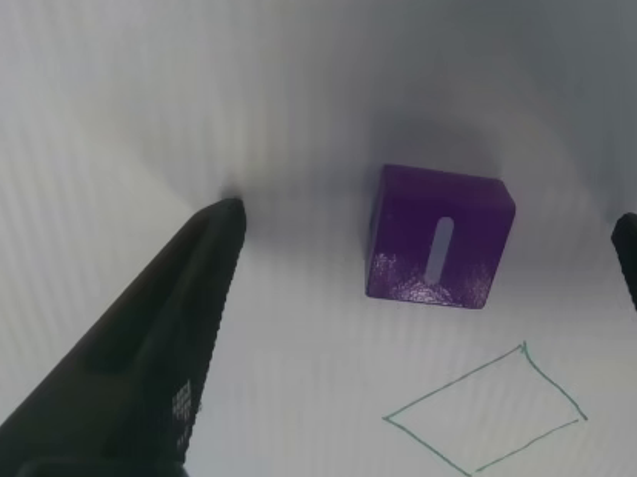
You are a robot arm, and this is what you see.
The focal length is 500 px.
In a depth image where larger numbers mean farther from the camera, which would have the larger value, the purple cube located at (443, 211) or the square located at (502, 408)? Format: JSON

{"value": "the square"}

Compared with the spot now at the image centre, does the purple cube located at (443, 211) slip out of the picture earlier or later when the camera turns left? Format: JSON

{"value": "earlier"}

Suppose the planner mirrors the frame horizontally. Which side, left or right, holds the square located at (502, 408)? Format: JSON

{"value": "left"}

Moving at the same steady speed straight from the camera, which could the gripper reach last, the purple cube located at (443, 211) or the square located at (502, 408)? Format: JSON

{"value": "the square"}

